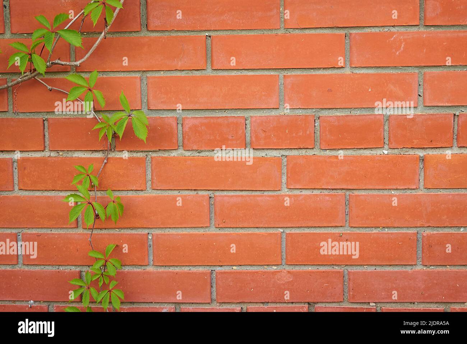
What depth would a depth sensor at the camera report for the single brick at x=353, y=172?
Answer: 846 millimetres.
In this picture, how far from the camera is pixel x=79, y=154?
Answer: 860 millimetres.
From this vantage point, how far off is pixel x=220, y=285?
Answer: 870 millimetres.
